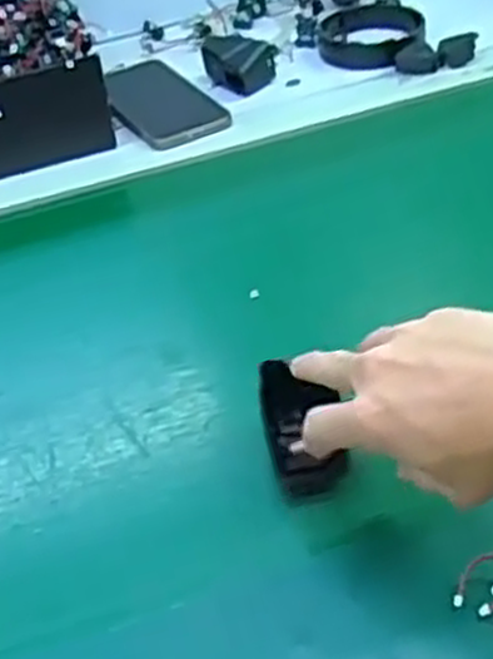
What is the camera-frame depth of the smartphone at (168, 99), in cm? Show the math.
Edges: (108, 71), (198, 138)
Physical size across the line of sight ≈ 10.2 cm
Apparent size = sqrt((198 - 108)^2 + (138 - 71)^2) = 112 px
Focal length ≈ 930 px
Distance from the camera = focal length * physical size / apparent size = 930 * 10.2 / 112 = 84.7 cm
